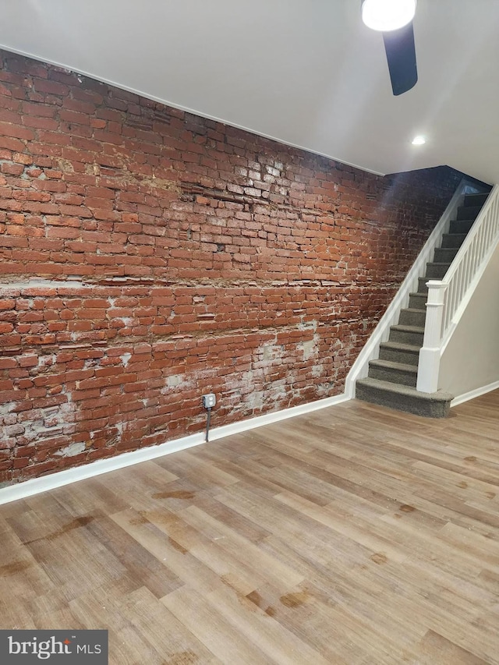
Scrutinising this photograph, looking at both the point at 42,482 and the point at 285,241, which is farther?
the point at 285,241

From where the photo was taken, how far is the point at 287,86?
251 cm

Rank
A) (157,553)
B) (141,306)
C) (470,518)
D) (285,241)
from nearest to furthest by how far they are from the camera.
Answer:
(157,553), (470,518), (141,306), (285,241)

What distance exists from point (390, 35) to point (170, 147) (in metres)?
1.76

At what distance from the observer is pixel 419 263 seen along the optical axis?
17.2 ft

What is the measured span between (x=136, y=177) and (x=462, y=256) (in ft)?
11.2

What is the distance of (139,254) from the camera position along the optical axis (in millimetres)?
2867

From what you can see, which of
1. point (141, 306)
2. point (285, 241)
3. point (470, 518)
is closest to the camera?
point (470, 518)

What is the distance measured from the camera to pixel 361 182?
4.36m

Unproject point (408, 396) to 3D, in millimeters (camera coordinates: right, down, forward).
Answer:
(1598, 644, 4230)

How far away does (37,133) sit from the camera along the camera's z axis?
2391 millimetres

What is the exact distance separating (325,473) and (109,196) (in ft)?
7.66

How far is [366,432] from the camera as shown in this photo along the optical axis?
12.1 feet

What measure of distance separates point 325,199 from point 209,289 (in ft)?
5.29

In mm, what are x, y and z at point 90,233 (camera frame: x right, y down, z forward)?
(-994, -621, 2633)

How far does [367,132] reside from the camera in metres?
3.26

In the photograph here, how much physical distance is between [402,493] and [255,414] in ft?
4.83

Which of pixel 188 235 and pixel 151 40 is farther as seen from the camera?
pixel 188 235

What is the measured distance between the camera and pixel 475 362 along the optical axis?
4922mm

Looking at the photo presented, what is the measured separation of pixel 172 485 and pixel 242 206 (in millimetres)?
2174

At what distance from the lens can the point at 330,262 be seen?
4227 millimetres

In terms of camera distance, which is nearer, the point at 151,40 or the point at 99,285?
the point at 151,40

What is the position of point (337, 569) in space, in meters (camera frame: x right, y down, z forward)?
(0.41, 1.10, 1.95)
